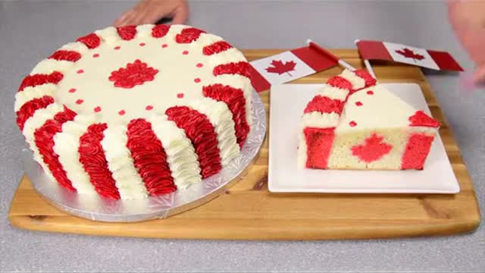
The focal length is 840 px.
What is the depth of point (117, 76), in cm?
83.5
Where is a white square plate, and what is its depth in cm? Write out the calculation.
Pixel: (345, 179)
Edges: (270, 136), (455, 177)
Span in pixels = sqrt((455 - 270)^2 + (177 - 136)^2) = 189 px
Actual span: about 18.5 cm
Distance from the camera = focal length * actual span / span in pixels = 840 * 18.5 / 189 = 82.2 cm
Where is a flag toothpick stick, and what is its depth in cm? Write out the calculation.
Pixel: (330, 54)
Edges: (306, 40), (355, 70)
Span in pixels = sqrt((355 - 306)^2 + (70 - 40)^2) = 57 px
Actual span: about 6.9 cm
Distance from the camera = focal length * actual span / span in pixels = 840 * 6.9 / 57 = 101.7 cm
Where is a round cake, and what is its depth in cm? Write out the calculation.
Pixel: (136, 111)
Edges: (20, 127), (249, 95)
Span in pixels = sqrt((249 - 20)^2 + (127 - 95)^2) = 231 px
Actual span: about 22.1 cm
Distance from the camera = focal length * actual span / span in pixels = 840 * 22.1 / 231 = 80.4 cm
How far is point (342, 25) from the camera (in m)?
1.12
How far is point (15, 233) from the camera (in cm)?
80.1
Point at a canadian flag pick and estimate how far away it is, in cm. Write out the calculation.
Pixel: (407, 54)
Edges: (357, 46), (459, 64)
Span in pixels = sqrt((459 - 357)^2 + (64 - 46)^2) = 104 px
Actual span: about 12.4 cm
Distance from the camera = focal length * actual span / span in pixels = 840 * 12.4 / 104 = 100.2 cm
